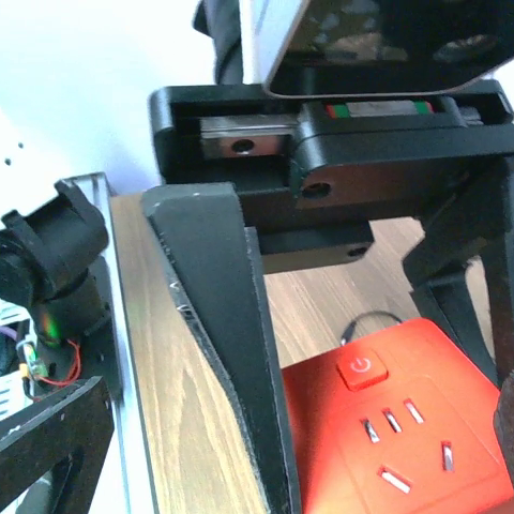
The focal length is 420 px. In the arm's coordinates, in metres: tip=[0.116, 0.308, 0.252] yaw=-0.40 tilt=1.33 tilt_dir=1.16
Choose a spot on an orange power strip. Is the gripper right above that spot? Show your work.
Orange power strip: pixel (392, 409)
Spot straight below the gripper: (303, 435)
Offset right in the image ≈ 0.023 m
Offset up in the image ≈ 0.007 m
Image right, in the arm's axes = (cos(yaw), sin(yaw)) = (cos(-0.40), sin(-0.40)) = (0.921, -0.389)
Image up, in the arm's axes = (-sin(yaw), cos(yaw)) = (0.389, 0.921)
Move = offset right × image right + offset up × image up = 0.023 × (0.921, -0.389) + 0.007 × (0.389, 0.921) = (0.024, -0.002) m
Goal = tip + move = (0.116, 0.308) + (0.024, -0.002) = (0.140, 0.306) m
Length of the move = √(0.024² + (-0.002)²) = 0.024 m
Lined up (within 0.02 m)? 0.024 ≥ 0.02, so no
